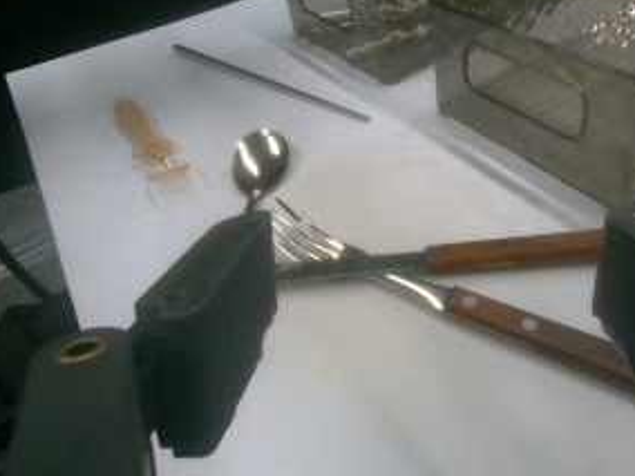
The distance between the camera and the spoon at <260, 157> comes out to 11.9 in.
The distance of the spoon at <260, 157> from the knife at <566, 246> is about 7.3 in.
Of the knife at <566, 246> and the fork at <553, 340>, the camera is closer to the fork.
The width of the spoon at <260, 157> is 1.6 in.
